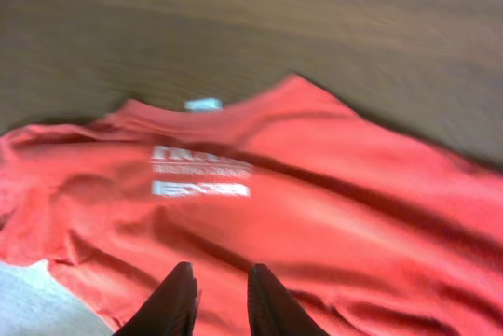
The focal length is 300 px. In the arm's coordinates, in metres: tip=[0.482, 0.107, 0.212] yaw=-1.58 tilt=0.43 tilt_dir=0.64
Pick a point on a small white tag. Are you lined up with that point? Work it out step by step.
Small white tag: at (209, 104)
Spot straight below the gripper: (278, 184)
Error right in the image ≈ -0.074 m
Error up in the image ≈ 0.080 m
Image right, in the arm's axes = (cos(yaw), sin(yaw)) = (cos(-1.58), sin(-1.58)) = (-0.009, -1.000)
Image up, in the arm's axes = (-sin(yaw), cos(yaw)) = (1.000, -0.009)
Move = error right × image right + error up × image up = -0.074 × (-0.009, -1.000) + 0.080 × (1.000, -0.009) = (0.081, 0.073) m
Goal = tip + move = (0.482, 0.107) + (0.081, 0.073) = (0.563, 0.180) m
Distance to move = √(0.081² + 0.073²) = 0.109 m
Lined up (within 0.02 m)? 0.109 ≥ 0.02, so no
